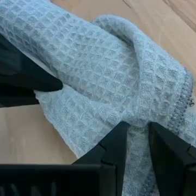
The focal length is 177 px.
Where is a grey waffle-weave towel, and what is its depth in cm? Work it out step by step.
Position in the image: (110, 76)
Opposite edges: (47, 117), (158, 45)
Size in the image = sqrt((158 - 47)**2 + (117 - 45)**2) = 132 px
Physical size ~ 9.4 cm
Distance = focal length * physical size / size in the image = 177 * 9.4 / 132 = 12.6 cm
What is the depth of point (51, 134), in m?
0.157
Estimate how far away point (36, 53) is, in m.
0.139
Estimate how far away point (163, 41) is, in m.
0.150
